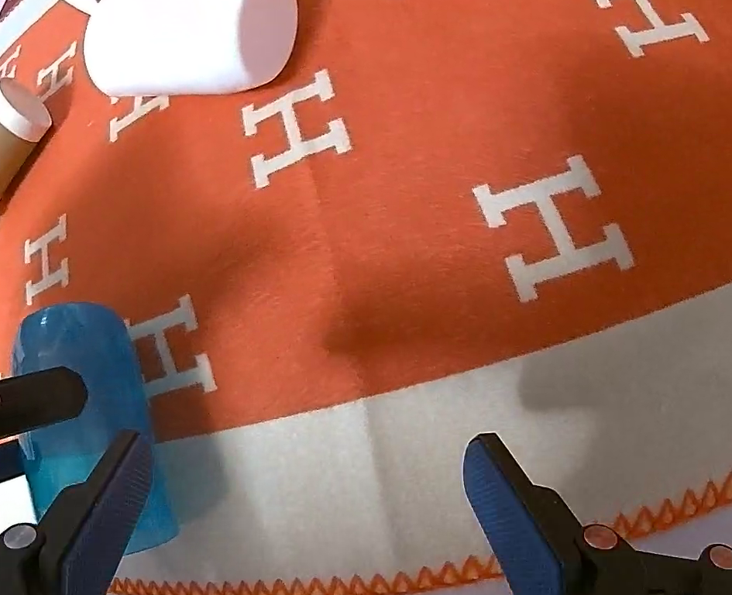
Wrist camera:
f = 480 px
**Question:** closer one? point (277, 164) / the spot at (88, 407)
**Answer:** spot at (88, 407)

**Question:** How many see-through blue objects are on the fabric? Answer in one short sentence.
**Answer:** There is one see-through blue object on the fabric.

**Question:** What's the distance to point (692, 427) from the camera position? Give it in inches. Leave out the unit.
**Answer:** 5.5

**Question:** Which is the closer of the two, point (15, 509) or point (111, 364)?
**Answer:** point (111, 364)

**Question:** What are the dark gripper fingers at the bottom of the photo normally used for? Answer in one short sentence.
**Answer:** They are used for grasping and holding objects.

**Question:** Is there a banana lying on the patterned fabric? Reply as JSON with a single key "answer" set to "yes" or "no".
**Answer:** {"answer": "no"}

